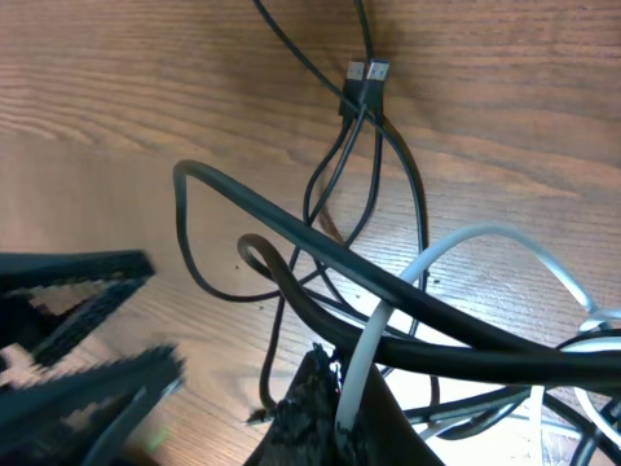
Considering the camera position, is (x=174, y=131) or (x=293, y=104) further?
(x=174, y=131)

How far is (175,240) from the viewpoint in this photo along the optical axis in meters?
0.42

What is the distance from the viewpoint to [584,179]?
9.90 inches

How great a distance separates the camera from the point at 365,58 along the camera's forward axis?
11.83 inches

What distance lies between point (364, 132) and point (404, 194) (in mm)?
55

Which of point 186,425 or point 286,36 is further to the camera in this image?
point 186,425

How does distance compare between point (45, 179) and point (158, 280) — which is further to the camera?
point (45, 179)

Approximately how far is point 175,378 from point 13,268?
0.292 ft

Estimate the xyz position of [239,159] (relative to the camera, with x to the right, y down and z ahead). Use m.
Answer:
(-0.061, -0.064, 0.367)

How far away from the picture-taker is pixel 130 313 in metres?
0.47

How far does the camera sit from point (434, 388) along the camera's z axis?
1.058 ft

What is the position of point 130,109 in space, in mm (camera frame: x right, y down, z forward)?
(-178, -122, 418)

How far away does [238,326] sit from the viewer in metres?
0.40

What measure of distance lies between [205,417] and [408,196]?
0.32 meters

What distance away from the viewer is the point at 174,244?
1.387 feet

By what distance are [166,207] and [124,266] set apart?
0.23m

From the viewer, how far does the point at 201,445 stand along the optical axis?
18.12 inches
